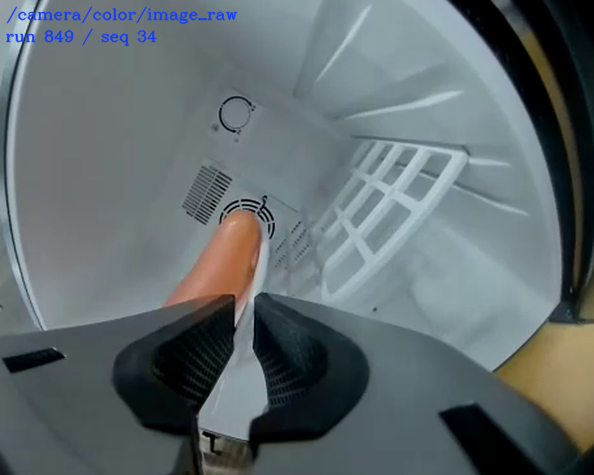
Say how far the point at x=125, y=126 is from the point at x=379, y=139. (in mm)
approximately 214 millimeters
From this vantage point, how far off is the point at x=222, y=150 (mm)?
approximately 223 millimeters
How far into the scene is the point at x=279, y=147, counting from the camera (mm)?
approximately 227 millimeters
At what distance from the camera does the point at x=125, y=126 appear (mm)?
approximately 99 millimeters
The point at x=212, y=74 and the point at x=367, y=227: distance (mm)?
approximately 229 millimeters
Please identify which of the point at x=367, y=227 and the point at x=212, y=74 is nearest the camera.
the point at x=367, y=227
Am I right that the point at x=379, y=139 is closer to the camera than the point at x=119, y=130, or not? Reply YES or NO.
NO
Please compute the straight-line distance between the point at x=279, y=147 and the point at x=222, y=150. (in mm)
approximately 75 millimeters
